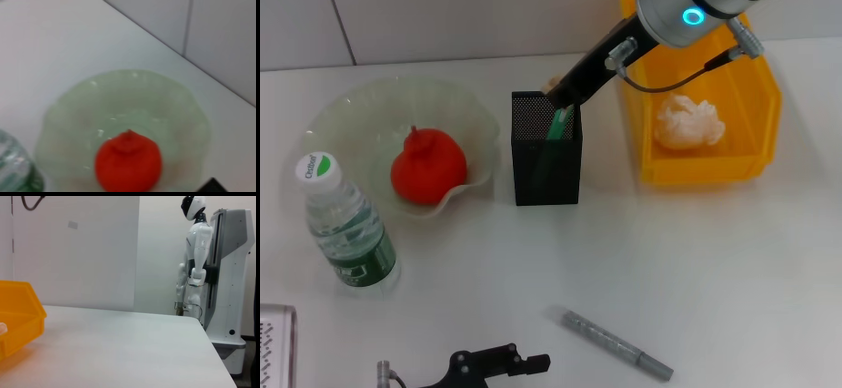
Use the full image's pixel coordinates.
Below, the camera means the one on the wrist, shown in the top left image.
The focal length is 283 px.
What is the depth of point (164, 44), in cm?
53.9
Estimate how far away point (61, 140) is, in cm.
37.7
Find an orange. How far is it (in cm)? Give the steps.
Pixel: (129, 163)
Endpoints: (97, 180), (159, 149)
Span in the image = sqrt((159 - 97)^2 + (180 - 149)^2) = 69 px
Physical span: about 8.4 cm
Depth = focal length * physical span / span in the image = 283 * 8.4 / 69 = 34.5 cm
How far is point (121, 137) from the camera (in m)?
0.334
